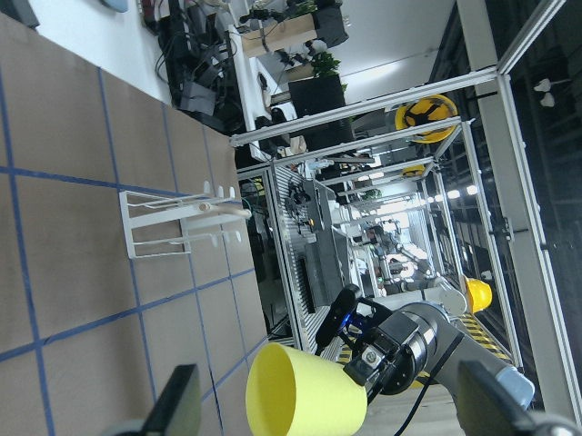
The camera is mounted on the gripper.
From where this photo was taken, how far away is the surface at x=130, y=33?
about 109.6 centimetres
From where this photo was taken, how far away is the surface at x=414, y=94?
about 135.4 centimetres
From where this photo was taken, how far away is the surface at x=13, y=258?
about 55.2 centimetres
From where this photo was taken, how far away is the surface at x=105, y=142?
about 79.5 centimetres
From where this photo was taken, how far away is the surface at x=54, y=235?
about 62.7 centimetres
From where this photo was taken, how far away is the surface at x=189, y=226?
about 101.7 centimetres
